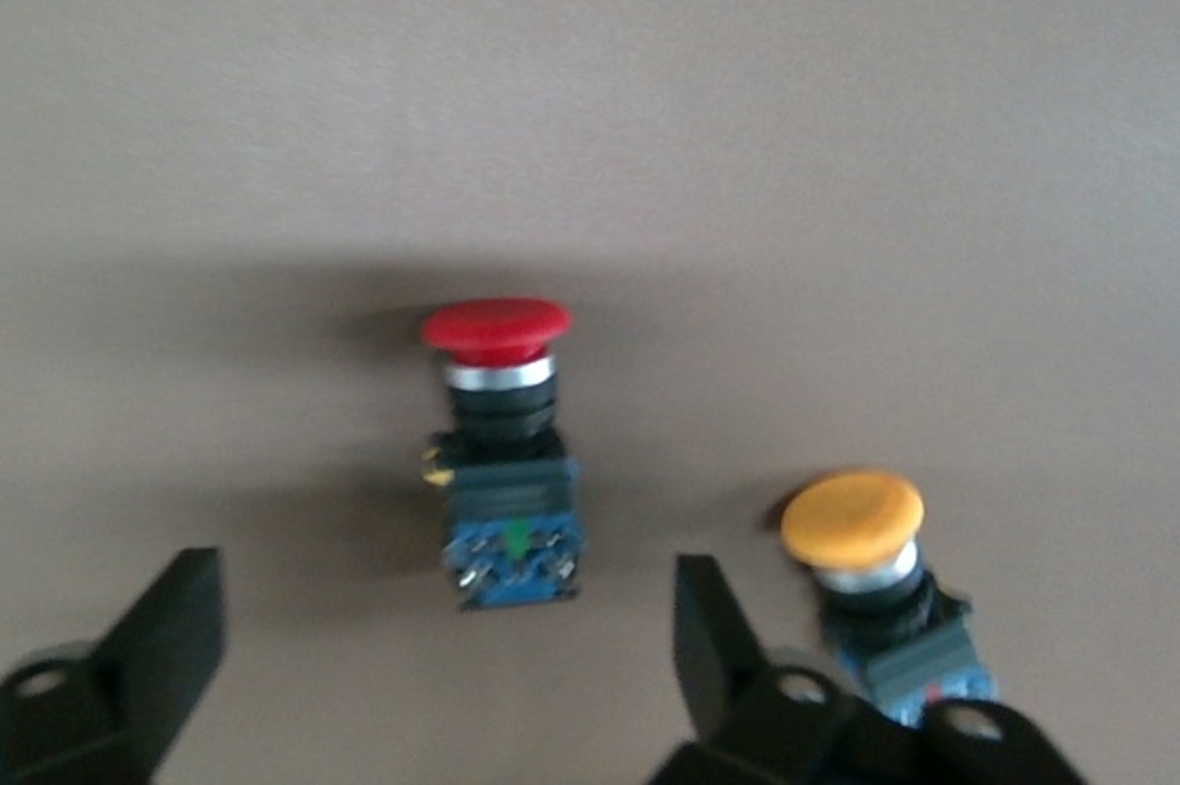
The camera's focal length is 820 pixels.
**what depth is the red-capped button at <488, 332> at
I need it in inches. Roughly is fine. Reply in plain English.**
Seen from the camera, the red-capped button at <488, 332> lies at a depth of 8 in.

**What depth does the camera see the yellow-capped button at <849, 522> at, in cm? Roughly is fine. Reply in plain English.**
The yellow-capped button at <849, 522> has a depth from the camera of 23 cm.

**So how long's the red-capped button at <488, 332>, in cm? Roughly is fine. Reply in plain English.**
Along its longest axis, the red-capped button at <488, 332> measures 4 cm.

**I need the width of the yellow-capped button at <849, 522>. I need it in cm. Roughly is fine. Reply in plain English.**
The yellow-capped button at <849, 522> has a width of 4 cm.

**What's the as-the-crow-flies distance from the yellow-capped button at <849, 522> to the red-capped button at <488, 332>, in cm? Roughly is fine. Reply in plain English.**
The distance of the yellow-capped button at <849, 522> from the red-capped button at <488, 332> is about 12 cm.

